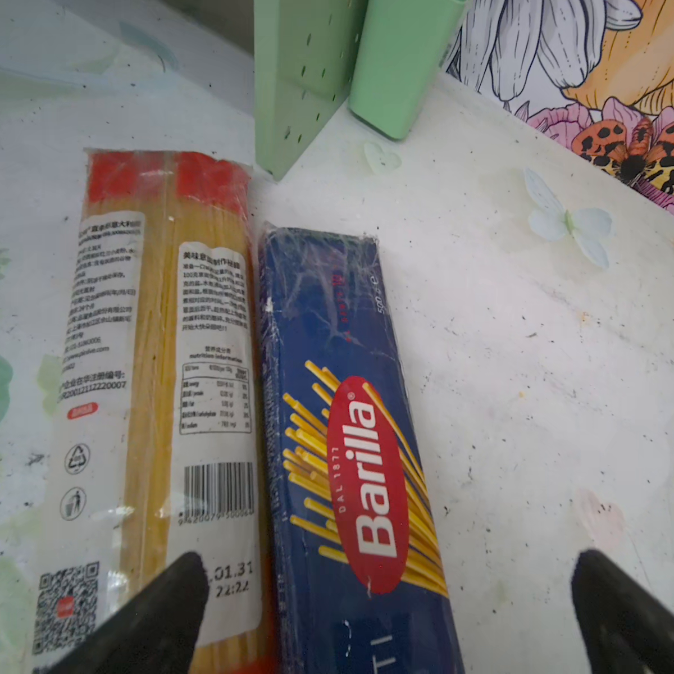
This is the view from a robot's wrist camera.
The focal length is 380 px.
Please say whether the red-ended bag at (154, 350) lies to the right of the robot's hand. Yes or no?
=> No.
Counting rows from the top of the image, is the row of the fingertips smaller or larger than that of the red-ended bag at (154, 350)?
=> Larger.
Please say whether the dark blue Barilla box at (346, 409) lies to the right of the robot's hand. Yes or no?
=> No.
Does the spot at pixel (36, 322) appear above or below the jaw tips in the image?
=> Above.
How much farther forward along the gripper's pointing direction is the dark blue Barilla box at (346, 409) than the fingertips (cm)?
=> 8.1 centimeters.
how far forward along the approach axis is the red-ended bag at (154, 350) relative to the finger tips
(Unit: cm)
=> 8.7 centimeters.
